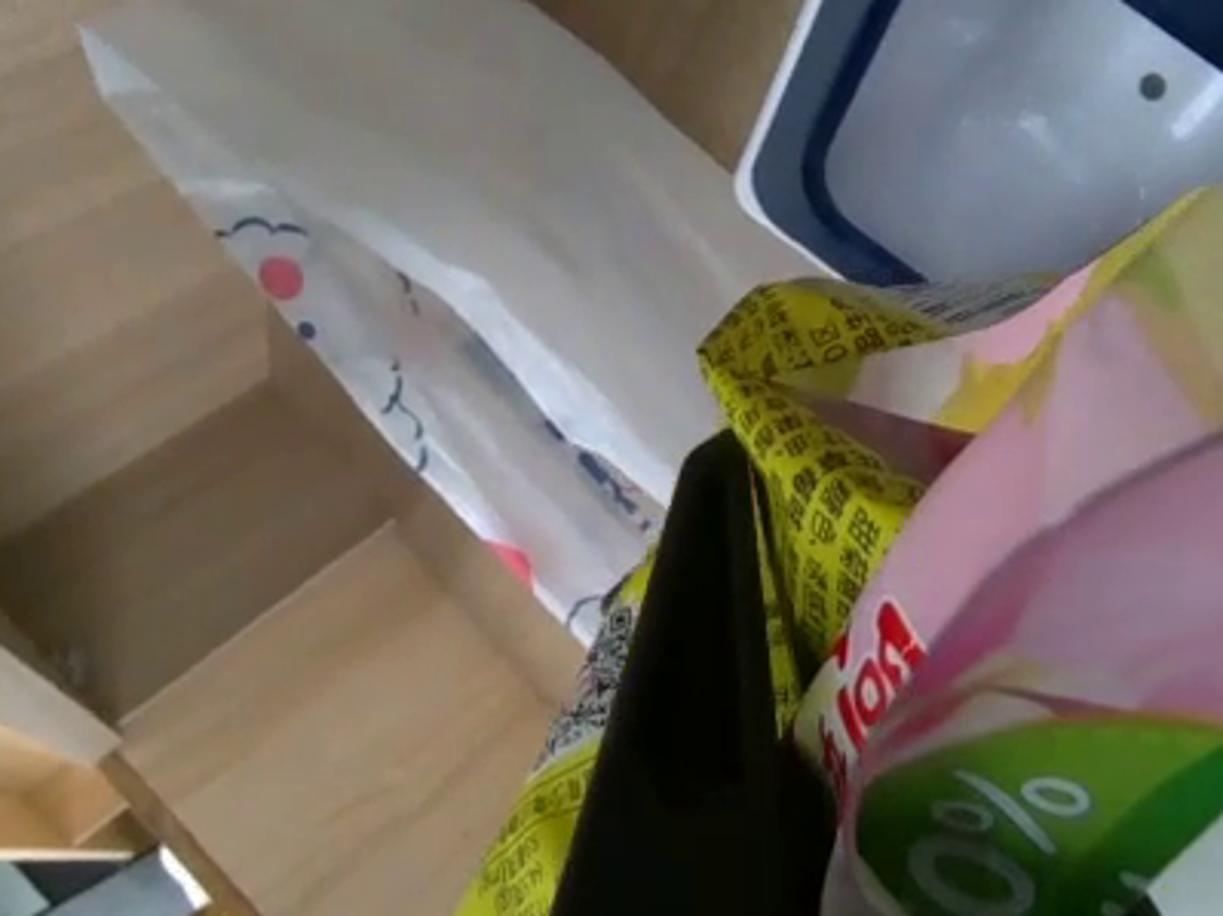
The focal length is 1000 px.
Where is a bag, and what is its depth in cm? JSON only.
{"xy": [495, 240], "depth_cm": 26.8}
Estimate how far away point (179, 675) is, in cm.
66.8
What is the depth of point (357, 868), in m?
0.694
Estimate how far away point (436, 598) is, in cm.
75.9
